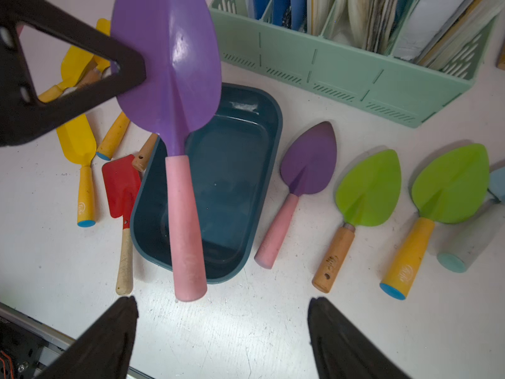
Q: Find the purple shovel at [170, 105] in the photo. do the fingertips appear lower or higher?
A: lower
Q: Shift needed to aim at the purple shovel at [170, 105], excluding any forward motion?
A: 1.7 in left, then 2.7 in up
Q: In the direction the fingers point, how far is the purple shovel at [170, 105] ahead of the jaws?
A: 3.9 in
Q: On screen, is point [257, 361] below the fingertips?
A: yes
